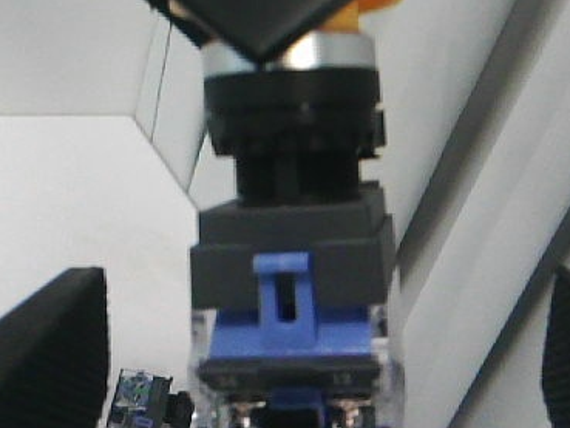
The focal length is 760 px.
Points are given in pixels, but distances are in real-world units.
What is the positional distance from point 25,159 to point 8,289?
0.181m

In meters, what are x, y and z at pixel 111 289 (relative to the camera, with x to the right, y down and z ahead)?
(-0.152, 0.066, 0.695)

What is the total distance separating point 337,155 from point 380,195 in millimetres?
18

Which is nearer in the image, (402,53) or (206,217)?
(206,217)

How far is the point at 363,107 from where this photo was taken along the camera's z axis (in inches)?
4.44

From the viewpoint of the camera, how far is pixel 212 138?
0.399ft

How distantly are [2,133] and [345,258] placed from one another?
2.532 ft

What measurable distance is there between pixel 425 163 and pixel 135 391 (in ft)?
0.887

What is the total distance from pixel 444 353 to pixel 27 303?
0.475 m

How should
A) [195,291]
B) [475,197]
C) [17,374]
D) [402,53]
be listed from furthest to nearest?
[402,53]
[475,197]
[195,291]
[17,374]

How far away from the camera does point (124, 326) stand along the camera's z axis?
0.668 m

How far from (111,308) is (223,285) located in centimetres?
59.1

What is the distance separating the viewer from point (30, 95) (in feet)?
2.724

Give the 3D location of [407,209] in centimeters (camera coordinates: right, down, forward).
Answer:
(9.2, -0.3, 57.2)

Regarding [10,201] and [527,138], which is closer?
[527,138]

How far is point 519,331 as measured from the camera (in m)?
0.526

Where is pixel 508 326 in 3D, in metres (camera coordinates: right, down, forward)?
(0.155, 0.078, 0.531)

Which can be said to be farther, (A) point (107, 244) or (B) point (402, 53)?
(A) point (107, 244)

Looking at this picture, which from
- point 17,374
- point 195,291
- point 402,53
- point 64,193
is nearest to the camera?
point 17,374

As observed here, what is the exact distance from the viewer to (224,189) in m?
0.773

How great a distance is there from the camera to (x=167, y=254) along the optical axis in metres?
0.755

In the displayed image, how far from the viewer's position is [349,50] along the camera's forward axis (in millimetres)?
111

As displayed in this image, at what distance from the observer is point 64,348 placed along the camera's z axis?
100 millimetres
